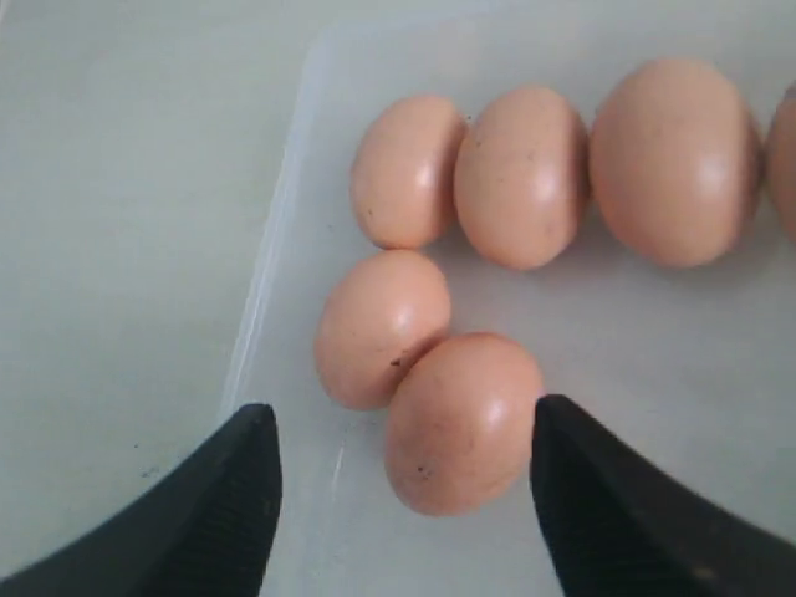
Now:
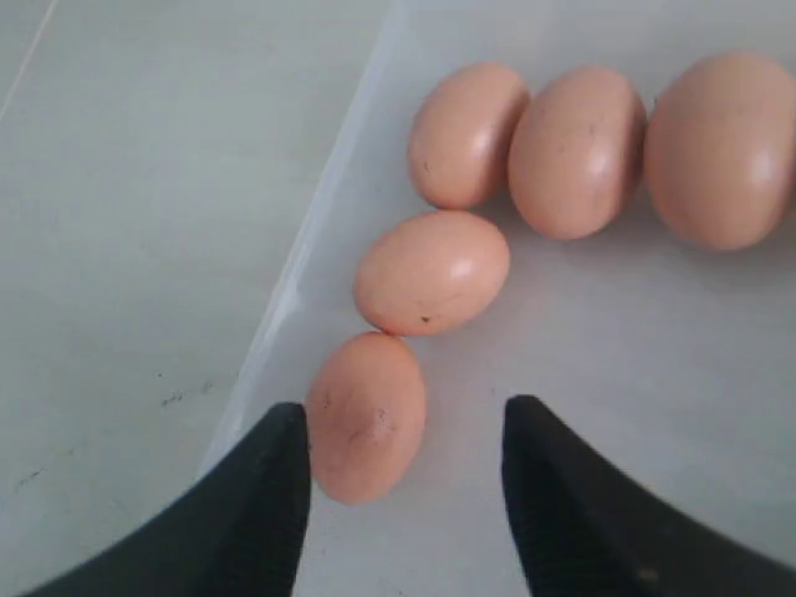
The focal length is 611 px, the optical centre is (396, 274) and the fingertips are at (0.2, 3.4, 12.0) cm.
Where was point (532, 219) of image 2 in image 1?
[488, 252]
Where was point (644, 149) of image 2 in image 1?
[590, 169]
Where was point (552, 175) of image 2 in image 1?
[498, 208]
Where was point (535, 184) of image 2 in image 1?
[484, 217]
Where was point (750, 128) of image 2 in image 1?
[694, 138]
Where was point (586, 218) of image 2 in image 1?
[541, 246]
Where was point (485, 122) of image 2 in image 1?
[424, 159]
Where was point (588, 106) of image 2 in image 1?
[523, 132]
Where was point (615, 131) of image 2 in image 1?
[556, 153]
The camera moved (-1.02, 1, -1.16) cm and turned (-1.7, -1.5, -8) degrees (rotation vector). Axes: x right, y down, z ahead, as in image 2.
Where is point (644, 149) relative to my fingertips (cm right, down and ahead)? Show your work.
Same point in image 1: (590, 169)
Lens distortion: small
Without the rotation = (590, 169) rotated by (1.7, 1.5, 8) degrees = (623, 179)
Shift in y = 179 − 149 = 30 px
Pixels from centre = 179 − 274 = -95 px
Depth = (focal length × move down − pixels from centre × move ahead) ÷ shift = (611 × 1 − (-95) × (-1.16)) ÷ 30 = (611 − 110.2) ÷ 30 = 500.8 ÷ 30 = 16.7 cm
Right of the camera = (x − centre x) × depth ÷ focal length = (644 − 396) × 16.7 ÷ 611 = 6.8 cm
Down from the camera = (y − centre y) × depth ÷ focal length = (149 − 274) × 16.7 ÷ 611 = -3.4 cm
From the fingertips = (right, down, depth) − fingertips = (6.8, -3.4, 16.7) − (0.2, 3.4, 12.0) = (6.6, -6.8, 4.7) cm
Would the fingertips close on that exact spot? no
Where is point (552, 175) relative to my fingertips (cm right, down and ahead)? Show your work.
Same point in image 1: (498, 208)
Lens distortion: small
Without the rotation = (498, 208) rotated by (1.7, 1.5, 8) degrees = (524, 205)
Shift in y = 205 − 175 = 30 px
Pixels from centre = 205 − 274 = -69 px
Depth = (focal length × move down − pixels from centre × move ahead) ÷ shift = (611 × 1 − (-69) × (-1.16)) ÷ 30 = (611 − 80.04) ÷ 30 = 530.96 ÷ 30 = 17.7 cm
Right of the camera = (x − centre x) × depth ÷ focal length = (552 − 396) × 17.7 ÷ 611 = 4.5 cm
Down from the camera = (y − centre y) × depth ÷ focal length = (175 − 274) × 17.7 ÷ 611 = -2.9 cm
From the fingertips = (right, down, depth) − fingertips = (4.5, -2.9, 17.7) − (0.2, 3.4, 12.0) = (4.3, -6.3, 5.7) cm
Would the fingertips close on that exact spot? no
